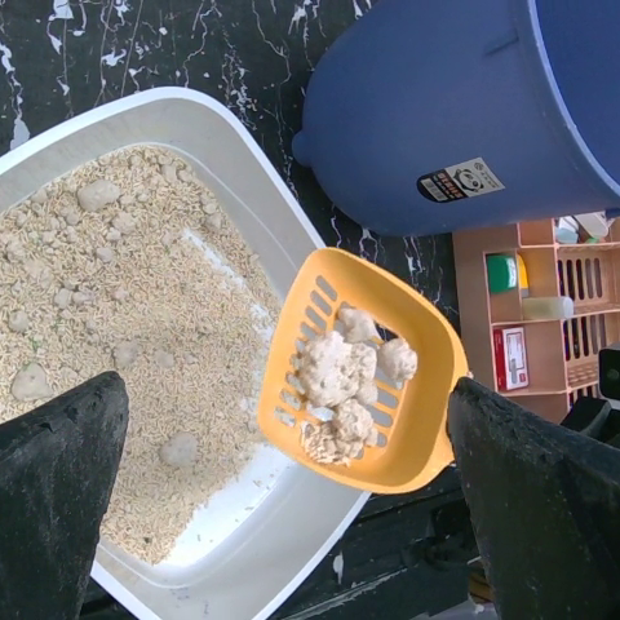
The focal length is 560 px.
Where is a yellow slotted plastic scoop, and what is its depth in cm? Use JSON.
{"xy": [337, 283], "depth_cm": 27.4}
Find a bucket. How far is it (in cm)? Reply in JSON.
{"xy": [504, 110], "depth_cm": 32.9}
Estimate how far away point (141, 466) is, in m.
0.430
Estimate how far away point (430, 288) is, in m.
0.628
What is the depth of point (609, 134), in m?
0.460
